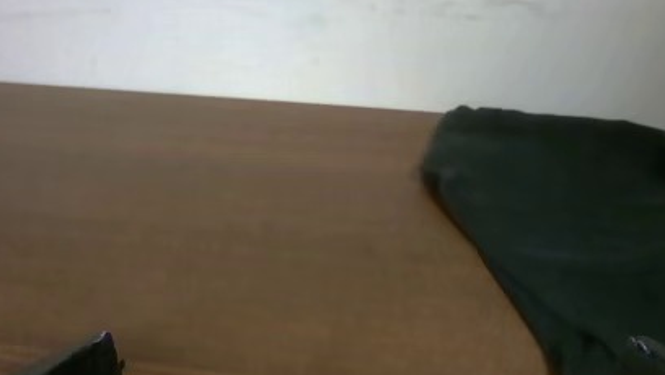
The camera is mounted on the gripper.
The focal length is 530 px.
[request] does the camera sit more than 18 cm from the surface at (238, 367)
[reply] Yes.
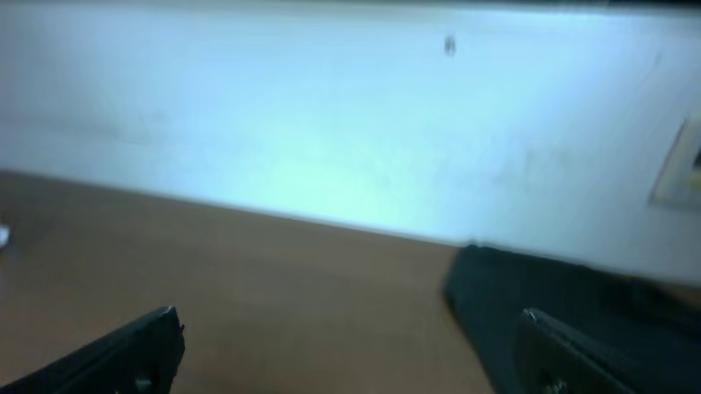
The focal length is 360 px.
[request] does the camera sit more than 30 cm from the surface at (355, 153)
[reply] Yes.
